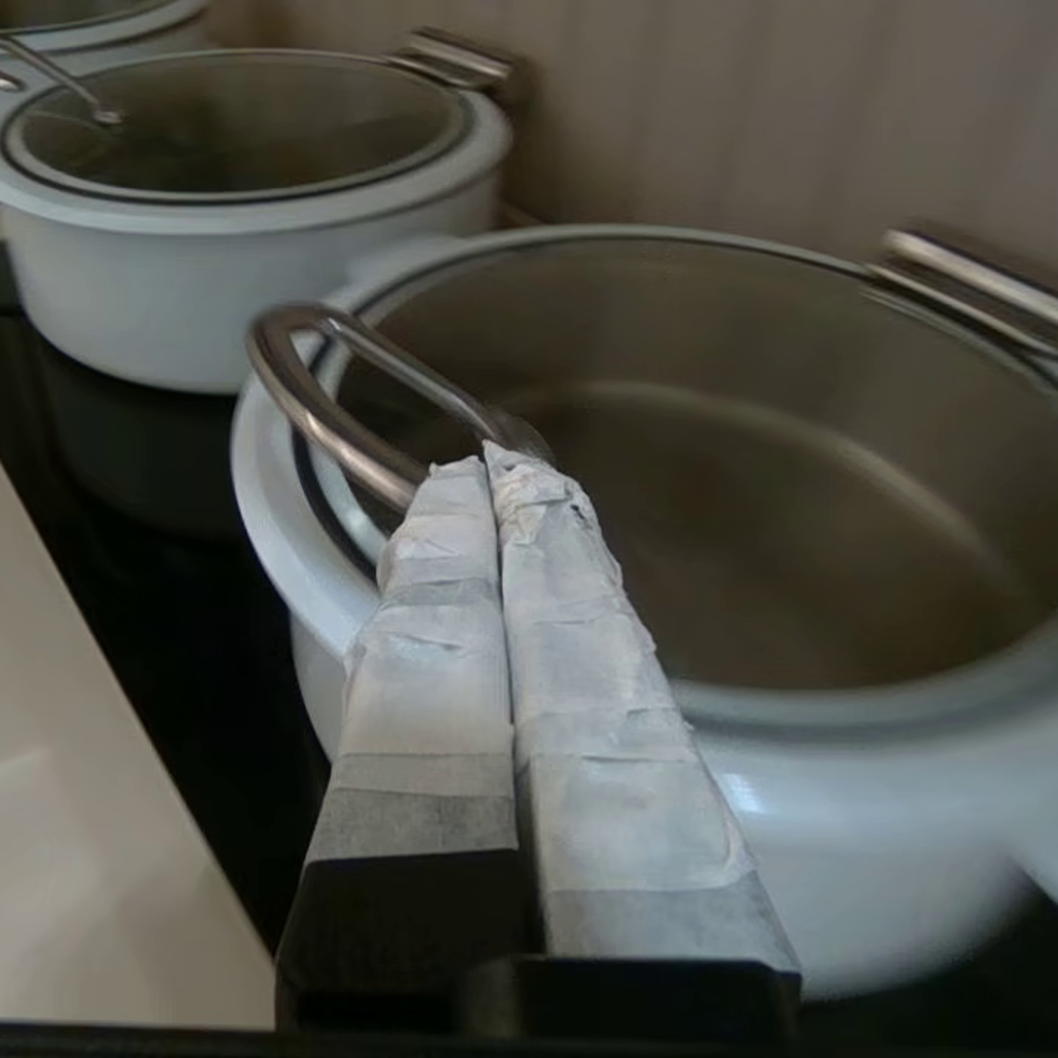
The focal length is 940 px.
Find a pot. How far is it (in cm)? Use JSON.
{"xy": [147, 254], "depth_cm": 50.3}
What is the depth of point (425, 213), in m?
0.527
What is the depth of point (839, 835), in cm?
23.5
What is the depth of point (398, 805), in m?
0.074
